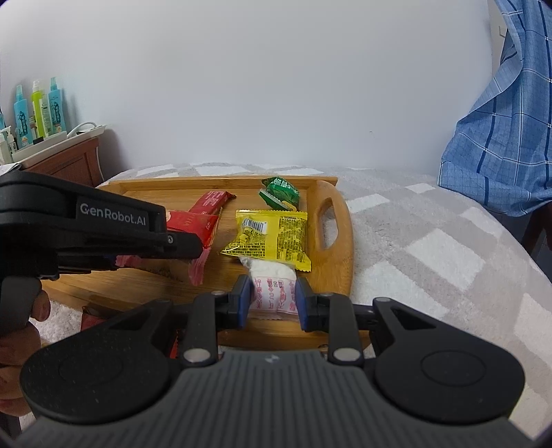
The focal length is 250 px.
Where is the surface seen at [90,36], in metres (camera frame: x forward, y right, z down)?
(0.456, -0.527, -0.530)

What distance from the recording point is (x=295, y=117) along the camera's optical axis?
543 millimetres

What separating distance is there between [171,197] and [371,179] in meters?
0.34

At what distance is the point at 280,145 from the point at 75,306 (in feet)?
1.69

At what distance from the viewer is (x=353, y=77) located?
0.48m

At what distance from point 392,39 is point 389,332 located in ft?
1.96

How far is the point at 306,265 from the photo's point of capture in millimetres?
203

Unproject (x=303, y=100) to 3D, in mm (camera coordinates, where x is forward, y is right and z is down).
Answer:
(520, 68, -262)

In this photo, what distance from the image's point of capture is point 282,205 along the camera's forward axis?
10.75 inches

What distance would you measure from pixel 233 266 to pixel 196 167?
0.37 metres

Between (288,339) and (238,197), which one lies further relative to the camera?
(238,197)

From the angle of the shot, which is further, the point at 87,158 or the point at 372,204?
the point at 87,158

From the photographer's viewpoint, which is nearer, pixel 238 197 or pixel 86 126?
pixel 238 197

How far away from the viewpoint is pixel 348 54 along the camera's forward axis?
0.45m

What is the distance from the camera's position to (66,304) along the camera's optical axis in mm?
171

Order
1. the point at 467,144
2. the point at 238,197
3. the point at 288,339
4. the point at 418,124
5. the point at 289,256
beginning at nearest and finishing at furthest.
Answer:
the point at 288,339, the point at 289,256, the point at 238,197, the point at 467,144, the point at 418,124

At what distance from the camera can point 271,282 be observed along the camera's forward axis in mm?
170

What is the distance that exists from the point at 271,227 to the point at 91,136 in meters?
0.60

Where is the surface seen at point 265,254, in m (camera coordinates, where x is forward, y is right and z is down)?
(0.201, -0.006, 0.028)

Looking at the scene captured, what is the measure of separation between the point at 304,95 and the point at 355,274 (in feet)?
1.44

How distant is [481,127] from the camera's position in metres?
0.43

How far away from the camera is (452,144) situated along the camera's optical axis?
44.7 cm

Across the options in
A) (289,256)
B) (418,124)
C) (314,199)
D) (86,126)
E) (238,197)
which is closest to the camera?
(289,256)
